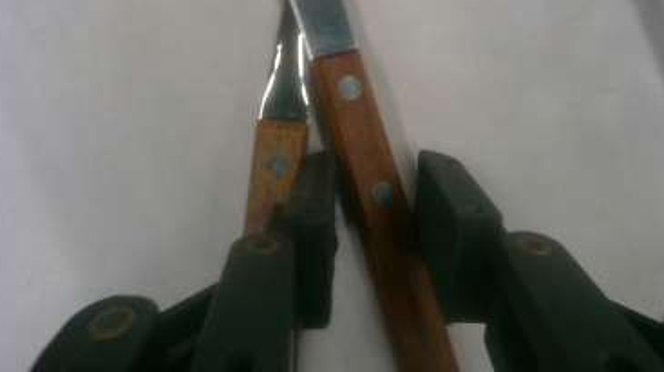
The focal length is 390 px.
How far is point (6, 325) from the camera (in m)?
0.111
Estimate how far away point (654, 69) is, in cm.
11.1
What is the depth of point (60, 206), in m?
0.110
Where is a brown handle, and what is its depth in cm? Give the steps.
Location: (417, 333)
Edge pixels: (359, 222), (407, 208)
Apparent span = sqrt((407 - 359)^2 + (222 - 208)^2) = 50 px
Real span ≈ 1.1 cm
Depth = focal length * real span / apparent span = 390 * 1.1 / 50 = 8.6 cm
